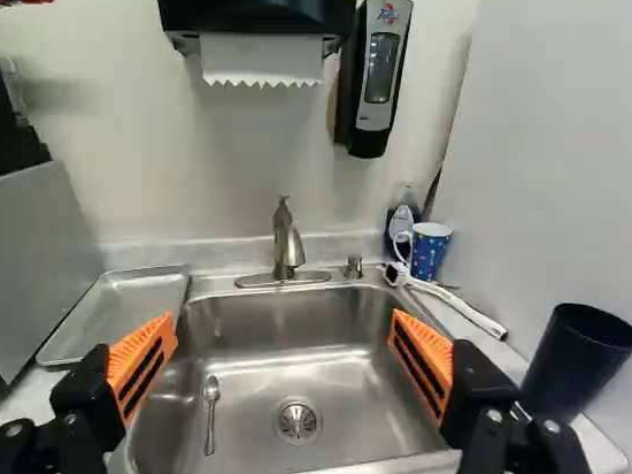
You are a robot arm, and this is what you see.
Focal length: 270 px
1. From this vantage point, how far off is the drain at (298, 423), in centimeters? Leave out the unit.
61.9
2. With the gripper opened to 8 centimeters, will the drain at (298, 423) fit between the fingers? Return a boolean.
False
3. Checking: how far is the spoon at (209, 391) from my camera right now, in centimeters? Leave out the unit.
66.0
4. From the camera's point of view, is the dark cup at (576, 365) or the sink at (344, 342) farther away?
sink
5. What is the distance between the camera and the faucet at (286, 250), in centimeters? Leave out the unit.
49.9
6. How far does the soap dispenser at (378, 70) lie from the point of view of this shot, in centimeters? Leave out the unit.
55.4
